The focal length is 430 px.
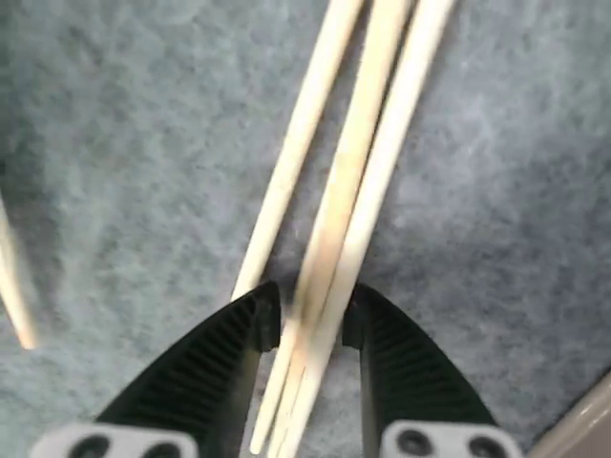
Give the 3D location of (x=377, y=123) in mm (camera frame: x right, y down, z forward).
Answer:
(14, -23, 93)

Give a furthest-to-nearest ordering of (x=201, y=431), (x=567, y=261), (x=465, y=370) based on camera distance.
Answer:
(x=465, y=370) > (x=567, y=261) > (x=201, y=431)

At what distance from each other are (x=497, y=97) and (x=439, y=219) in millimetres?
30

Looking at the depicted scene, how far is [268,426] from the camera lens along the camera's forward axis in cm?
14.0

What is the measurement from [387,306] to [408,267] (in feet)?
0.039

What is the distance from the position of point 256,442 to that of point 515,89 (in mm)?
127

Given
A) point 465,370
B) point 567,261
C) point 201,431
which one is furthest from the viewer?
point 465,370

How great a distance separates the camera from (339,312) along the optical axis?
11.4 cm

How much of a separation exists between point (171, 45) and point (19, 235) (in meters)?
0.068

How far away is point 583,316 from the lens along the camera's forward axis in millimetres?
115

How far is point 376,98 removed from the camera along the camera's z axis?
0.292 ft

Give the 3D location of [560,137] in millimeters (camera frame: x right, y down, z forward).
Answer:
(52, -20, 92)

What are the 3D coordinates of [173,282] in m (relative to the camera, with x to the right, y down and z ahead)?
(-0.039, 0.015, 0.120)

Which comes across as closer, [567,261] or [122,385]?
[567,261]

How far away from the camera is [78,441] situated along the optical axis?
0.070 meters

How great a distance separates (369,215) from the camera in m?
0.101

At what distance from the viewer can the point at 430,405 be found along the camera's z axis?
0.082 m

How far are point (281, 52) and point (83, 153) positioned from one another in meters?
0.053

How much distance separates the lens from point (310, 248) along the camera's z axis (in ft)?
0.359

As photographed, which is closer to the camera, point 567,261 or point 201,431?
point 201,431

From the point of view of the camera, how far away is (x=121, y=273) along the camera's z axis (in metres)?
0.119

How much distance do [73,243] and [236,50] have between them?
6.9 cm

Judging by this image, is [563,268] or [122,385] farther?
[122,385]
